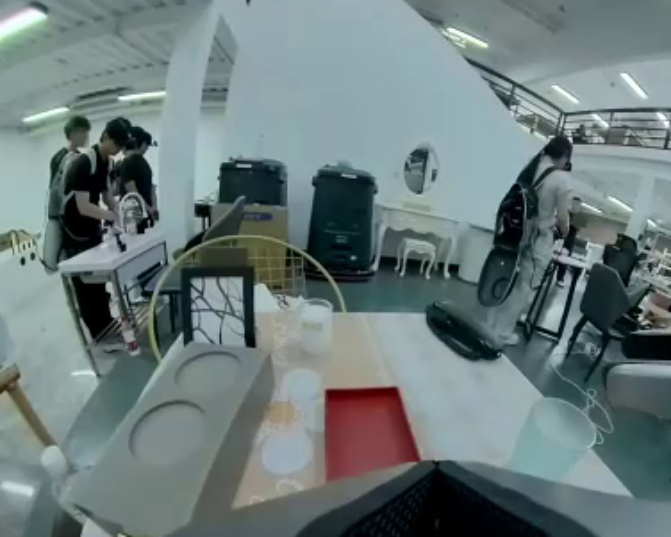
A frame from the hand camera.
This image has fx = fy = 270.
Operator: Please tell me the depth of the tray at 368,432 as seen from the camera.
Robot: about 0.29 m
Operator: please estimate depth for the spot at pixel 616,175
Robot: about 2.97 m
Operator: Estimate the distance between the camera and the spot at pixel 275,330.
Robot: about 0.52 m
Operator: What's the camera's distance to the spot at pixel 220,313?
Robot: about 0.42 m
Operator: Estimate how far from the lens the spot at pixel 436,234 is.
Robot: about 3.03 m
Operator: Estimate the distance between the camera and the spot at pixel 473,239.
Robot: about 3.03 m
